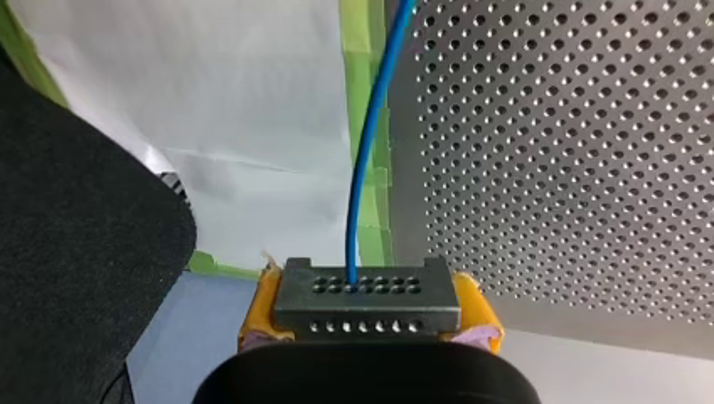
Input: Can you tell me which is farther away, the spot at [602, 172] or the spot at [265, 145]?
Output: The spot at [265, 145].
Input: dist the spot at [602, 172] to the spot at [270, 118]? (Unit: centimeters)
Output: Approximately 33.3 centimeters.
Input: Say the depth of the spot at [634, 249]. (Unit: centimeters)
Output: Approximately 50.9 centimeters.
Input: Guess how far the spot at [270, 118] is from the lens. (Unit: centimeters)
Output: Approximately 54.6 centimeters.
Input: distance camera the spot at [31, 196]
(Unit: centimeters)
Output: Approximately 56.2 centimeters.
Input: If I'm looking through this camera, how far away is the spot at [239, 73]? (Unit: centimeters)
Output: Approximately 51.9 centimeters.
